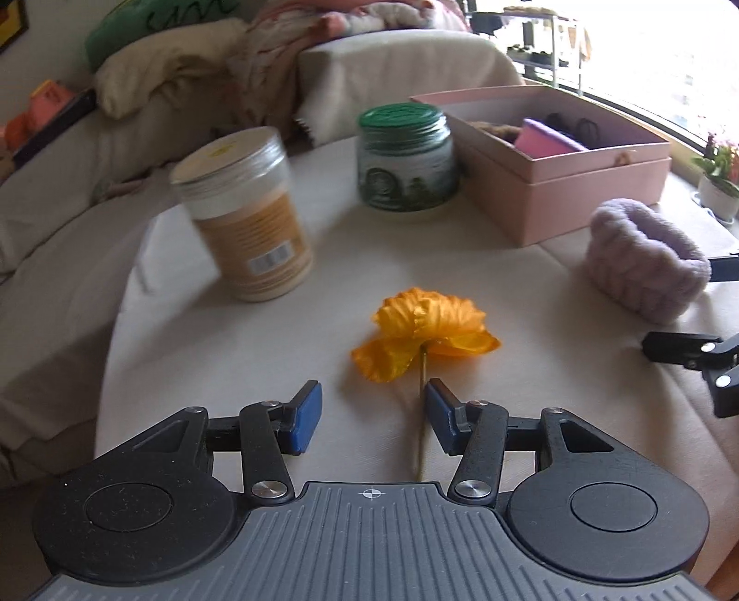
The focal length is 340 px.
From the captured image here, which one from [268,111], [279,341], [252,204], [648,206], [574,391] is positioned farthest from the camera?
[268,111]

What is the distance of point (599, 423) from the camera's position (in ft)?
0.444

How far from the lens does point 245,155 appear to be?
167 mm

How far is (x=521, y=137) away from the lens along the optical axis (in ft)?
0.854

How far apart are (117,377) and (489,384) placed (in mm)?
254

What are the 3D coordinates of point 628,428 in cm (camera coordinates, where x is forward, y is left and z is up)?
(12.9, -12.9, -6.1)

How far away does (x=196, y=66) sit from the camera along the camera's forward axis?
639mm

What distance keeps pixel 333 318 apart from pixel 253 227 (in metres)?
0.073

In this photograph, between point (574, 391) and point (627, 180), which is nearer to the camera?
point (574, 391)

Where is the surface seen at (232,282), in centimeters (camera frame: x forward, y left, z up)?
(22.2, 9.4, 1.6)

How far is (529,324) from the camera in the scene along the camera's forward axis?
18.4cm

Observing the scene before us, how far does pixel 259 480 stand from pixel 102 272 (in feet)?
1.937

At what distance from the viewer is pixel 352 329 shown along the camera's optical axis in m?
0.203

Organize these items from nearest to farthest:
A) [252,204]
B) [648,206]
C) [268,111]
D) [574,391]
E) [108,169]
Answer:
[574,391]
[252,204]
[648,206]
[268,111]
[108,169]

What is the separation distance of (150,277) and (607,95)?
2.643m

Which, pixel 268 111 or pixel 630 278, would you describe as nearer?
pixel 630 278

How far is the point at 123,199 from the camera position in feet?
2.164

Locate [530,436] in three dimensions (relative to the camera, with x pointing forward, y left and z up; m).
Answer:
(0.088, -0.046, -0.038)

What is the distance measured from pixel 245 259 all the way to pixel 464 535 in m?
0.195

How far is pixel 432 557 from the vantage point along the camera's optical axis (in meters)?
0.043

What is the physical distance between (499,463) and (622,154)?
255mm

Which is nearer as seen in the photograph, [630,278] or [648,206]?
[630,278]

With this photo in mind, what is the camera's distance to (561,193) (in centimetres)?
20.2
